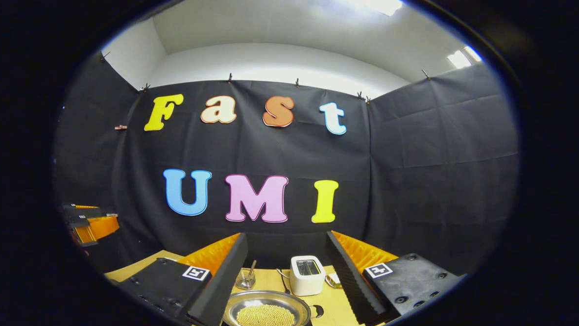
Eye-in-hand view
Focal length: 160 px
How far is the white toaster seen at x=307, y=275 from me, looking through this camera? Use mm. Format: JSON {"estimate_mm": 460}
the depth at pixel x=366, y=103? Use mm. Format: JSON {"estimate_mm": 1292}
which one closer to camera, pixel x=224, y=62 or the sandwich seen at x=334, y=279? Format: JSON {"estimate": "sandwich seen at x=334, y=279"}
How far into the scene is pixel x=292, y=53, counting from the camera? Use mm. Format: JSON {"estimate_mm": 1555}
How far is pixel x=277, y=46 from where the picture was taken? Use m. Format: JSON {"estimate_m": 1.54}
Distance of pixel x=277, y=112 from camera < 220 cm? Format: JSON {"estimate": true}
